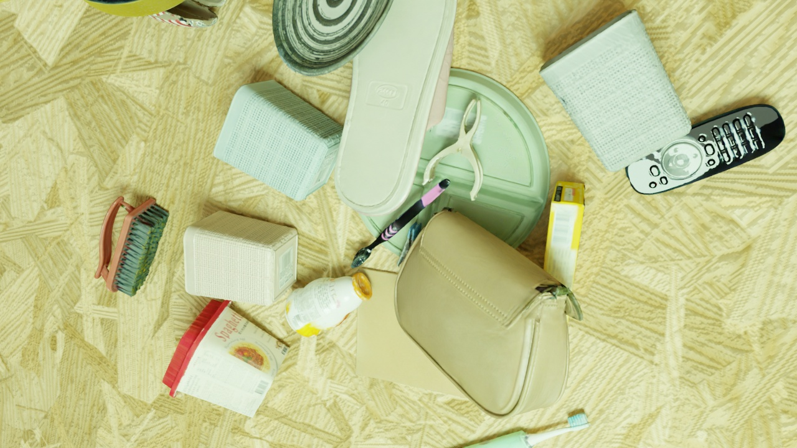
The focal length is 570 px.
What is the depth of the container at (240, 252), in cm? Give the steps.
Opposite edges: (183, 256), (296, 256)
Actual size across the view ≈ 13.9 cm
Size in pixels = 296 − 183 = 113 px
Distance = focal length × actual size / size in pixels = 570 × 13.9 / 113 = 70.1 cm
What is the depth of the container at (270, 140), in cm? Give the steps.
Opposite edges: (228, 110), (333, 168)
Actual size across the view ≈ 13.4 cm
Size in pixels = √((333 − 228)² + (168 − 110)²) = 120 px
Distance = focal length × actual size / size in pixels = 570 × 13.4 / 120 = 63.6 cm
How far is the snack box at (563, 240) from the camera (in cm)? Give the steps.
Opposite edges: (575, 182), (561, 284)
Actual size across the view ≈ 10.4 cm
Size in pixels = √((575 − 561)² + (284 − 182)²) = 103 px
Distance = focal length × actual size / size in pixels = 570 × 10.4 / 103 = 57.6 cm
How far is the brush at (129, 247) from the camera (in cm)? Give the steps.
Opposite edges: (151, 197), (118, 291)
Actual size across the view ≈ 13.5 cm
Size in pixels = √((151 − 118)² + (291 − 197)²) = 100 px
Distance = focal length × actual size / size in pixels = 570 × 13.5 / 100 = 77.0 cm
